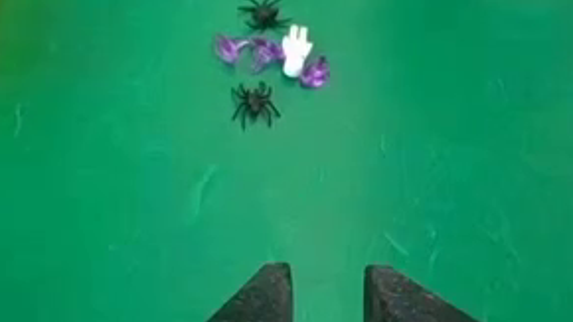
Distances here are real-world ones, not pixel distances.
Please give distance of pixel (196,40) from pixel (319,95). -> about 85 millimeters
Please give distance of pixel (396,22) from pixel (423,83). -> about 50 millimeters
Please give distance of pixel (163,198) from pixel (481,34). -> about 250 millimeters
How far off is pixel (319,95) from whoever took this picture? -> about 404 millimeters
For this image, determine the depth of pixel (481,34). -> about 450 millimeters
